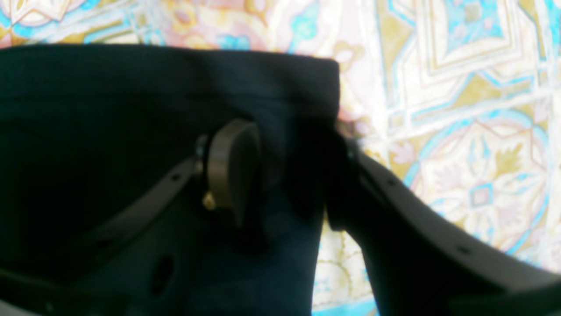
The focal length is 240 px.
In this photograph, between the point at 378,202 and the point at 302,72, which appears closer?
the point at 378,202

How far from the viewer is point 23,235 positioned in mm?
109

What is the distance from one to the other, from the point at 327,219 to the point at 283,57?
0.075 meters

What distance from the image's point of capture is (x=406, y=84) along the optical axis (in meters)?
0.110

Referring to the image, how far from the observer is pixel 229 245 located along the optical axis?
113 mm

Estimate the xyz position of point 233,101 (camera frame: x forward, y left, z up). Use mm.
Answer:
(98, 19, 23)

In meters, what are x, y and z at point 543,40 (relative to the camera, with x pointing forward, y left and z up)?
(0.107, -0.119, 0.054)

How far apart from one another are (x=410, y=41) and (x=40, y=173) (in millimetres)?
172

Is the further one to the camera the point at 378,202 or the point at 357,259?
the point at 357,259

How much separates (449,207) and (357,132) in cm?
6.5

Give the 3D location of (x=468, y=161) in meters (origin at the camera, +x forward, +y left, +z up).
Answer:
(0.120, -0.094, -0.001)

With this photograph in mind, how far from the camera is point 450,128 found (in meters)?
0.116

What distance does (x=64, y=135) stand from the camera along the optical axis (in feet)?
0.325

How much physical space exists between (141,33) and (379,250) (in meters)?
0.126

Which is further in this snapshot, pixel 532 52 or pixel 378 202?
pixel 532 52

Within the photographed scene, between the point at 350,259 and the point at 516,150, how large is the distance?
101mm

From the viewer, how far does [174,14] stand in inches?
3.98

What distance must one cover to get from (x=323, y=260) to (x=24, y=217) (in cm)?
14.3

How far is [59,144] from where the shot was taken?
0.100 m

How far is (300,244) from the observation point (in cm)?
11.4

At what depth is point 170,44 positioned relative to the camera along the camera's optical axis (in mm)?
104
